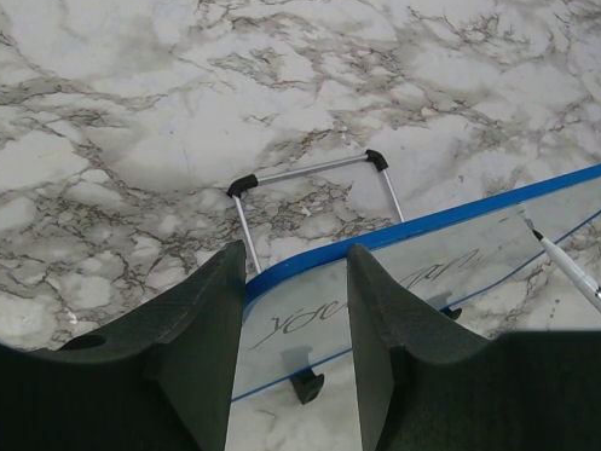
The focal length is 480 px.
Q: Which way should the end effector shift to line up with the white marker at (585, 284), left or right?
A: Right, no doubt.
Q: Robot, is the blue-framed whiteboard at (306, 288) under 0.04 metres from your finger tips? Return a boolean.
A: true
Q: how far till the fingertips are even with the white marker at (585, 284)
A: 4.7 centimetres more.
